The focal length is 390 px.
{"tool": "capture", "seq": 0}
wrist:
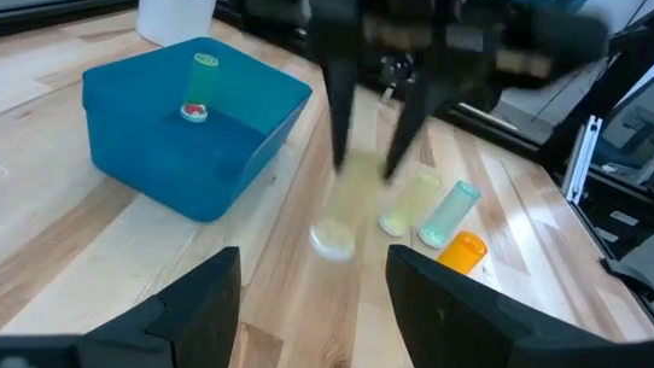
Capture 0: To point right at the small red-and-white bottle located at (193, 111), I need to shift 10.0 cm to the left and 0.2 cm up.
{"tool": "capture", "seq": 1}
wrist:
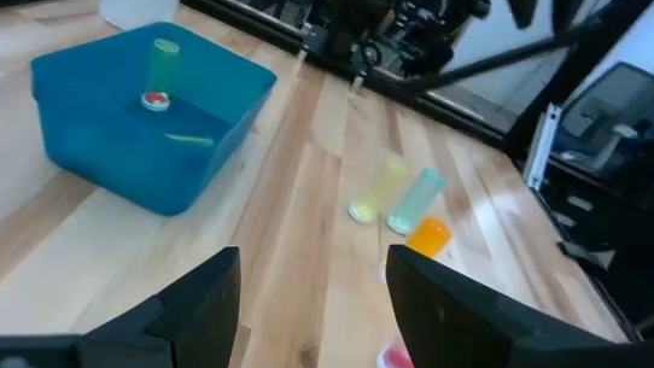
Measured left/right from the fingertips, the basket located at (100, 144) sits 12.8 cm to the left.
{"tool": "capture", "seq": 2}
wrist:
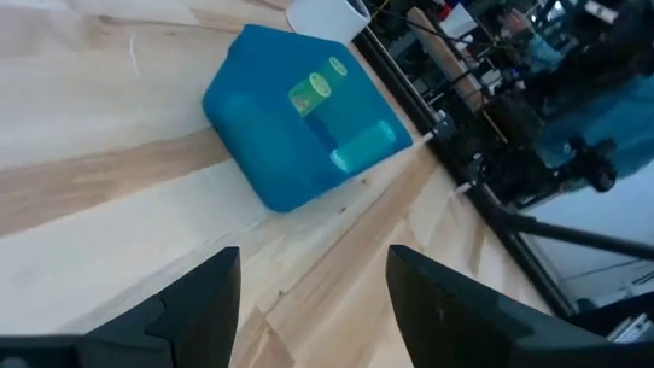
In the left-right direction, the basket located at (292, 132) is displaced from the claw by 0.5 cm to the left.
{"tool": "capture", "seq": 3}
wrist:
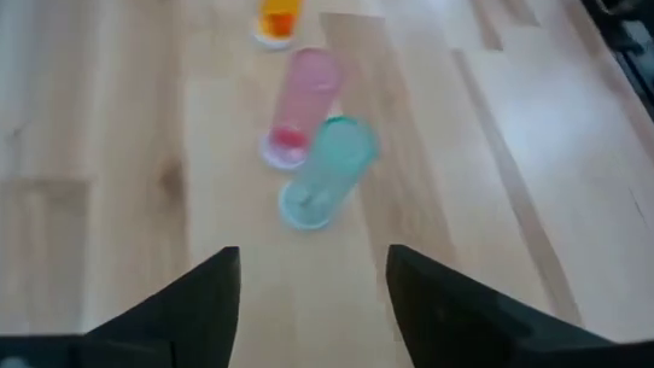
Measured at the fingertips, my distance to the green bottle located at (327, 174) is 4.6 cm.
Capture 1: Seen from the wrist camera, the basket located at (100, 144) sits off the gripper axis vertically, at 0.1 cm up.
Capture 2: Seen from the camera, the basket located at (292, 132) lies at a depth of 25.1 cm.
